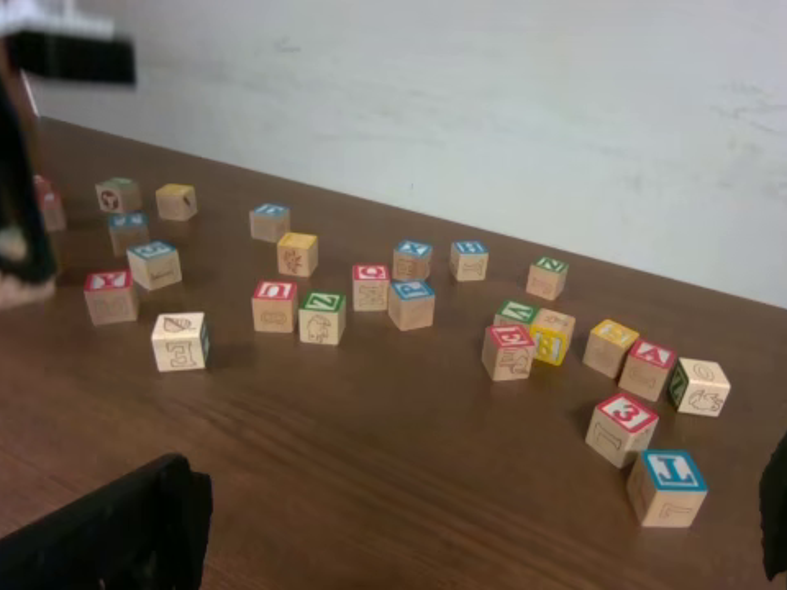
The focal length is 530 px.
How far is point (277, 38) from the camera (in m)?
0.665
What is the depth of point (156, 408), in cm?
33.8
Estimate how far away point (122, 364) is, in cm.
37.2
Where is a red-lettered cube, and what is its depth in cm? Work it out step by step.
Position in the image: (509, 346)
Opposite edges: (509, 325), (509, 379)
Size in pixels = 379 - 325 = 54 px
Actual size ≈ 4.1 cm
Depth = focal length * actual size / size in pixels = 530 * 4.1 / 54 = 40.2 cm
